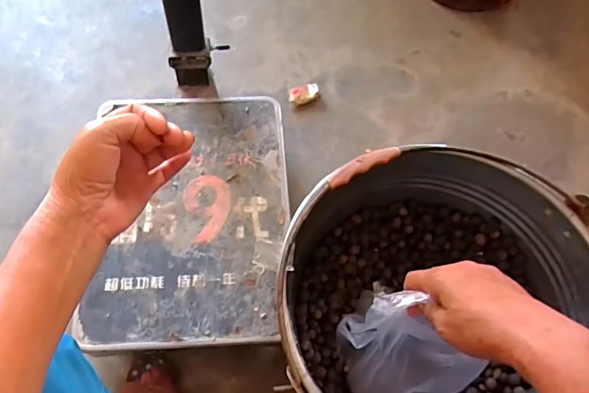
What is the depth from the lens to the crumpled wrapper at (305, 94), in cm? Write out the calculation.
Edge pixels: (288, 99), (319, 90)
Physical size across the line of sight ≈ 6.5 cm
Apparent size = √((319 - 288)² + (99 - 90)²) = 32 px
Focal length ≈ 460 px
Distance from the camera = focal length · physical size / apparent size = 460 · 6.5 / 32 = 93.4 cm
